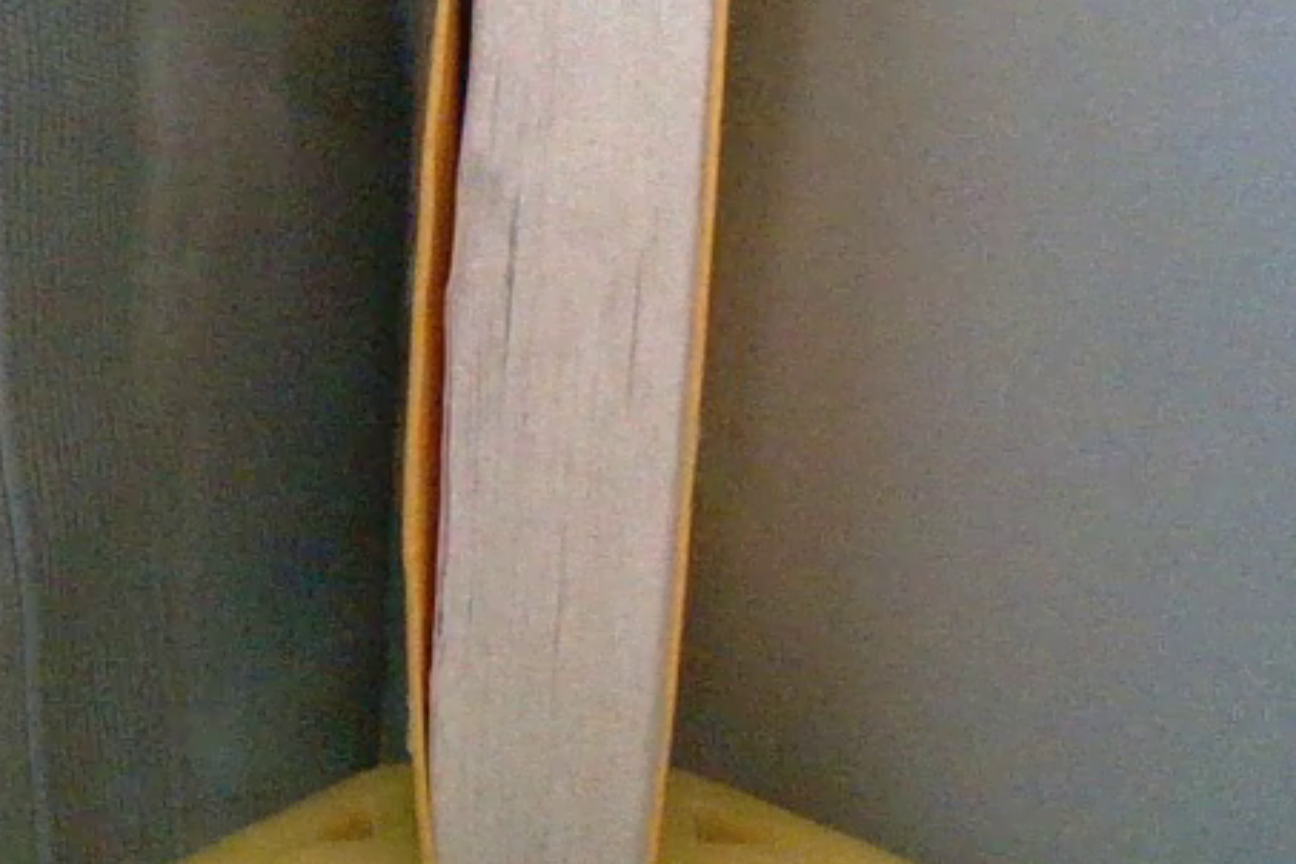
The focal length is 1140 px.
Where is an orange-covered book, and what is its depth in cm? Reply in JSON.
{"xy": [565, 298], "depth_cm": 6.3}
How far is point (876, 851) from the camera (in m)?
0.076
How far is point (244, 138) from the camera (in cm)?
10.8
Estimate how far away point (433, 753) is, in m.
0.067
